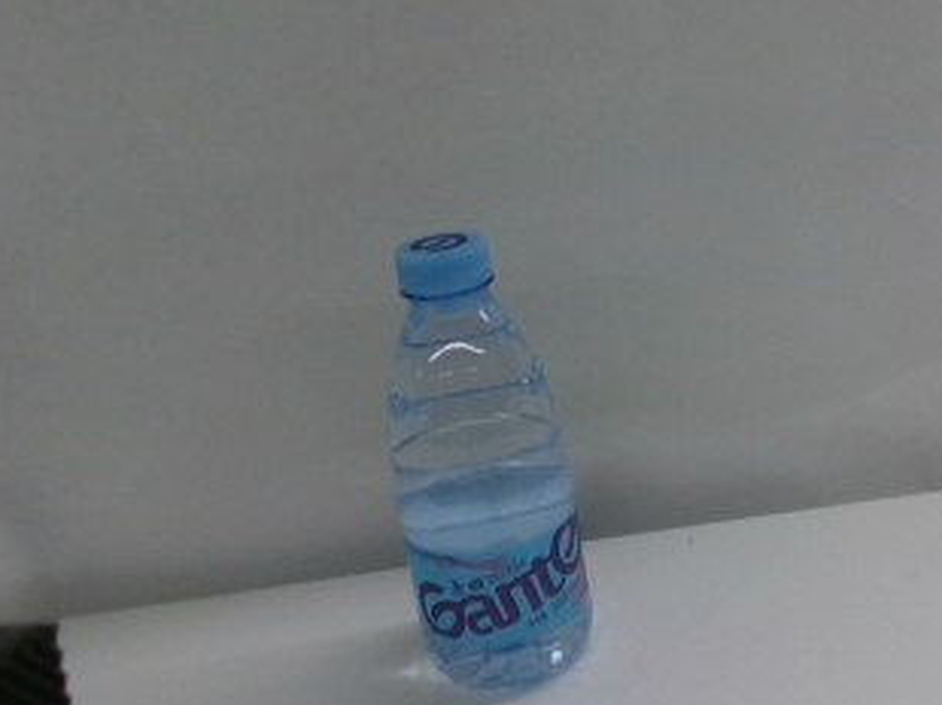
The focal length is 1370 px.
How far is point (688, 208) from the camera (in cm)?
58.8
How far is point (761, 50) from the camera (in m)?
0.566
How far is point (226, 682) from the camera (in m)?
0.546
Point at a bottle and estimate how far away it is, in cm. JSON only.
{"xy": [487, 508], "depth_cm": 48.4}
